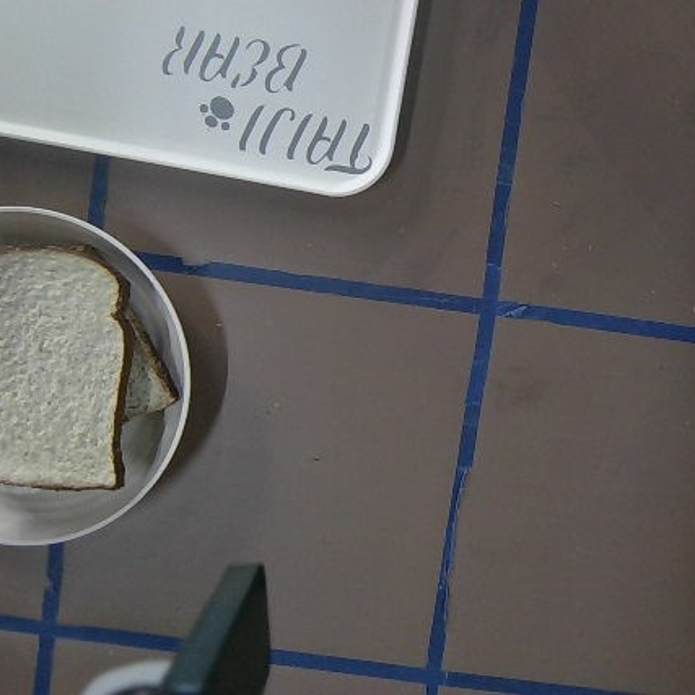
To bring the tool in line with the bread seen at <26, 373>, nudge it left.
